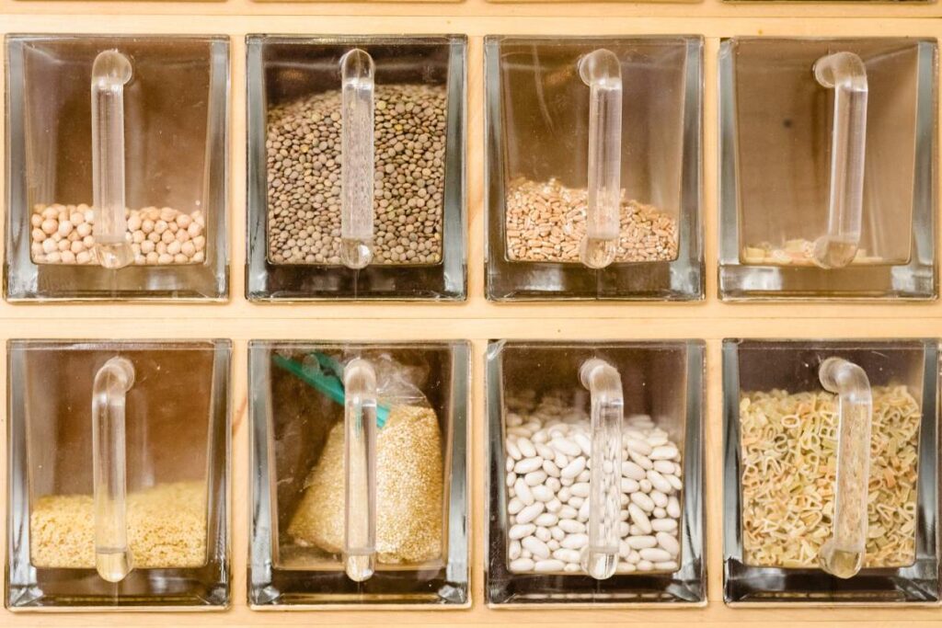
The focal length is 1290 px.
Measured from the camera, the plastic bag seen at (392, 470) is 75.7 cm away.
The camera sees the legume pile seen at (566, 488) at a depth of 75.1 cm.
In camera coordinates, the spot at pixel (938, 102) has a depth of 76.6 cm.
